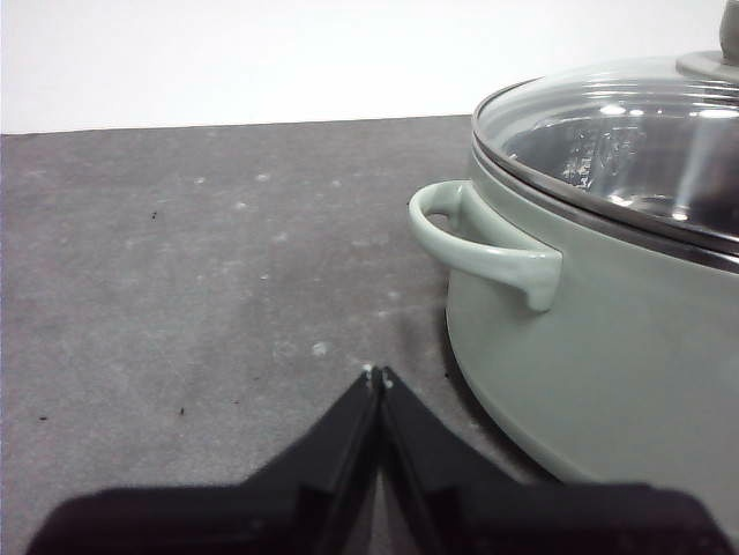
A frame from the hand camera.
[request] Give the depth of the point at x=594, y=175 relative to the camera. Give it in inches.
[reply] I'd estimate 12.7 in.
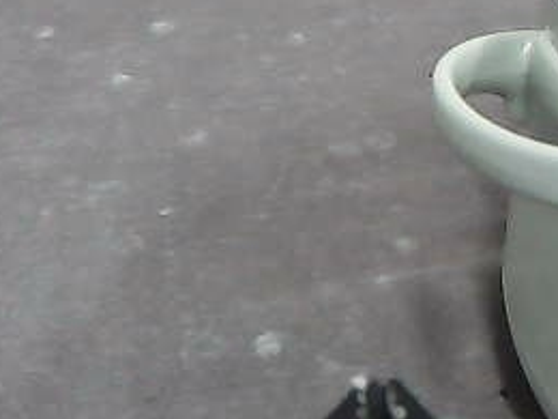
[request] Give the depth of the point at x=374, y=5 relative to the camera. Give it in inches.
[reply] I'd estimate 22.9 in.
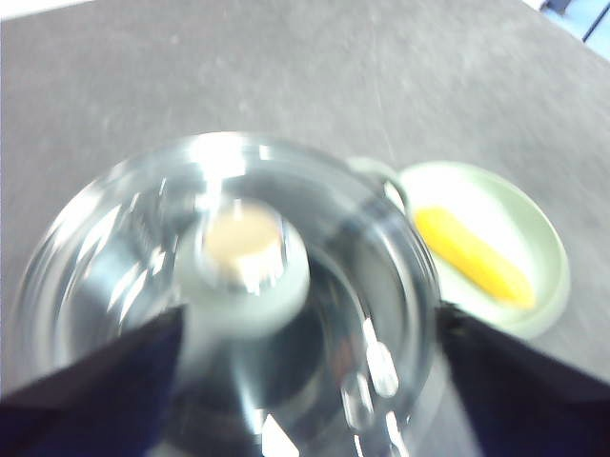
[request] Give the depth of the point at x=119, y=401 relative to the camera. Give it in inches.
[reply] I'd estimate 2.9 in.
